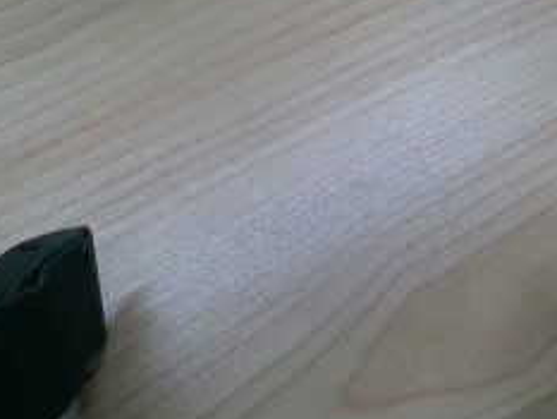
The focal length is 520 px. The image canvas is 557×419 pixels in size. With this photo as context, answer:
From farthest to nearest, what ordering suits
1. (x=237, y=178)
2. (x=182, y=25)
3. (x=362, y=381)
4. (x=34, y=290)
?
(x=182, y=25) → (x=237, y=178) → (x=362, y=381) → (x=34, y=290)

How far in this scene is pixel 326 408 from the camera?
91 millimetres

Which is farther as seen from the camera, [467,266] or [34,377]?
[467,266]

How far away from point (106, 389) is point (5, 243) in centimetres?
3.8

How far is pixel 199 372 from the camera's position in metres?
0.10

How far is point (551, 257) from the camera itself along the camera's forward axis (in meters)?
0.10

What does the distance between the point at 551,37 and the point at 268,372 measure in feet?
0.35

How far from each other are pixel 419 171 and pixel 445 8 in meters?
0.05

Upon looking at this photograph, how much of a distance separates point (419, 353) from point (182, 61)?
3.41 inches

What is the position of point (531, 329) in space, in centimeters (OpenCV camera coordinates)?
(4.8, 2.3, 9.5)

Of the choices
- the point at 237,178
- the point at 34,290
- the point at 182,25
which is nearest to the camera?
the point at 34,290

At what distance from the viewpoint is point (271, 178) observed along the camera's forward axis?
112mm

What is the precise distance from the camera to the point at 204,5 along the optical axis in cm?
13.7

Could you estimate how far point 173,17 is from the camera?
0.443 feet

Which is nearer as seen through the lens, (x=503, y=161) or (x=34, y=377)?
(x=34, y=377)

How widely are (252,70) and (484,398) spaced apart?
87mm

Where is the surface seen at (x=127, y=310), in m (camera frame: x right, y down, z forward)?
(-0.029, 0.019, 0.100)

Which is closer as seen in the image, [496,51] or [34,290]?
[34,290]

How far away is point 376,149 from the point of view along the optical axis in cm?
11.5

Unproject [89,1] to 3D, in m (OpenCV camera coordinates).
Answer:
(-0.049, -0.055, 0.139)

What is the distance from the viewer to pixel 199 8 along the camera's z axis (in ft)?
0.45

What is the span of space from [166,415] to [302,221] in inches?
1.76

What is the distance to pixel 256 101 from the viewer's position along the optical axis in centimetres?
12.2
